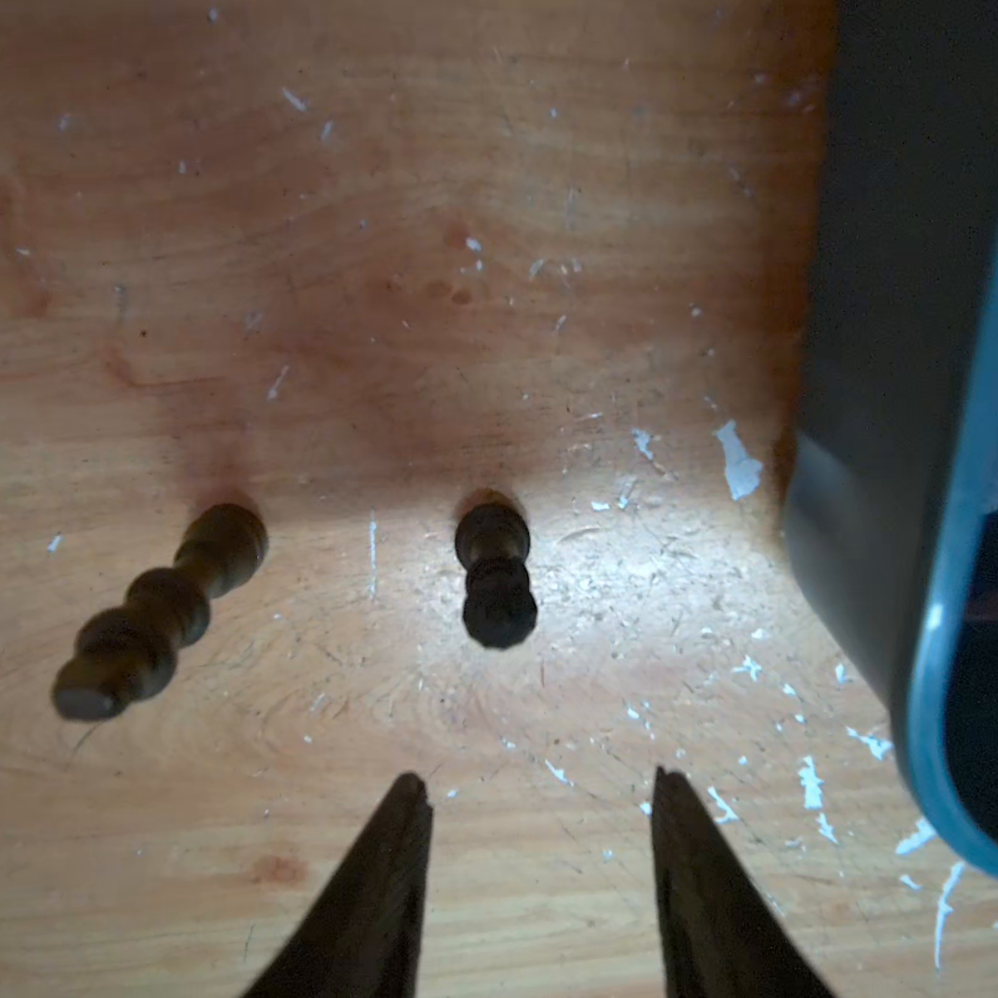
Input: In this photo, is the small dark knob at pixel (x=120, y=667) on the right or the left side of the gripper?
Output: left
Input: To get to the small dark knob in this view, which way must the small dark pawn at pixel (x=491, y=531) slide, left or right?
Output: left
Input: Would the fingertips overshoot the level of the small dark pawn were the gripper moved 9.6 cm forward along its axis? Answer yes or no.
Output: Yes.
